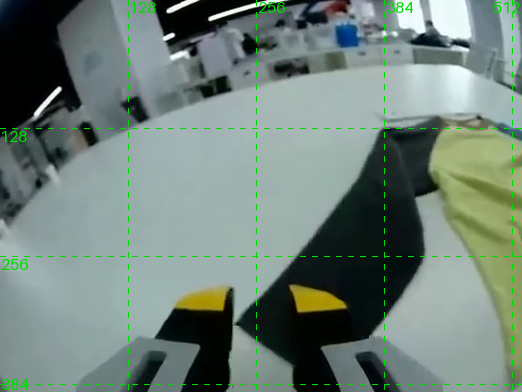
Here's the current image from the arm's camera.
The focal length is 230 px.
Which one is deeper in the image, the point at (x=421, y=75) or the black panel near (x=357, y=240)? point at (x=421, y=75)
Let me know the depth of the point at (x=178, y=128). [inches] 26.3
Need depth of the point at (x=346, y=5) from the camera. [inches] 157.3
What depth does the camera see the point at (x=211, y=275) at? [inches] 8.0
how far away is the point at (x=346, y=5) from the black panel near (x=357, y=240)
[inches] 260.3
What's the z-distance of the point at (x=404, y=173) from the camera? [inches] 8.6
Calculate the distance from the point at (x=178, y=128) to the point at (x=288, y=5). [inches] 245.0
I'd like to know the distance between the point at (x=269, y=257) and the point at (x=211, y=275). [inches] 2.3
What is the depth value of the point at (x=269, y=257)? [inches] 8.1
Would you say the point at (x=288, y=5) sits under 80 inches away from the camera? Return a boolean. false
